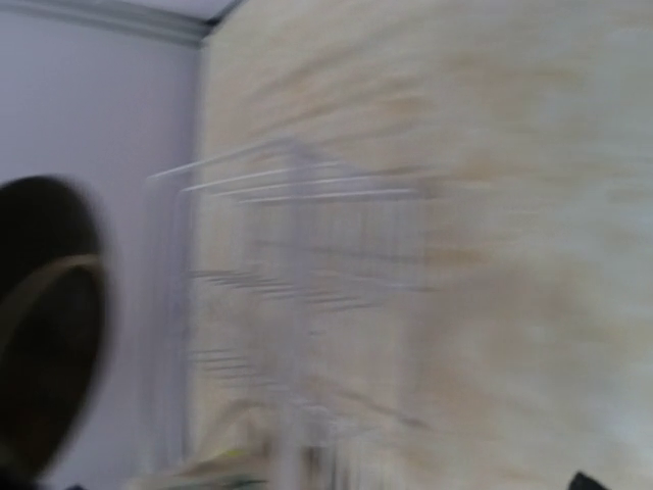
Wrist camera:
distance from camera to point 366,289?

Its depth is about 15.5 inches.

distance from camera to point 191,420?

Its depth is about 28.5 inches.

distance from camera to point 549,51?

Its depth is about 10.4 inches.

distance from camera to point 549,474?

Its depth is about 9.9 inches.

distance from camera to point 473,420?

Its depth is about 11.8 inches.

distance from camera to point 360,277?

Its depth is about 15.8 inches.

